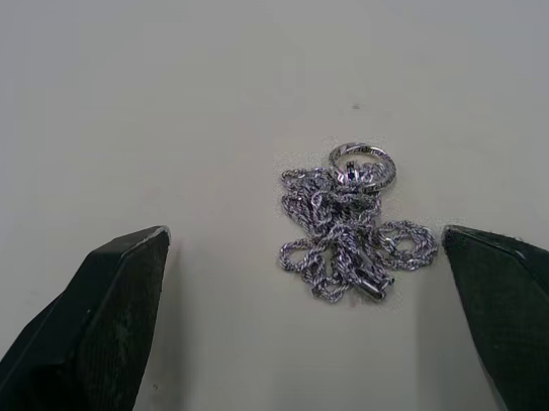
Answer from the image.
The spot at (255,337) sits 3.6 in from the camera.
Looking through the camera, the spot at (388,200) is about 4.3 in away.
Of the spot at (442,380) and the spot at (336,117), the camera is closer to the spot at (442,380).
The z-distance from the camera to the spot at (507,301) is 2.9 in.
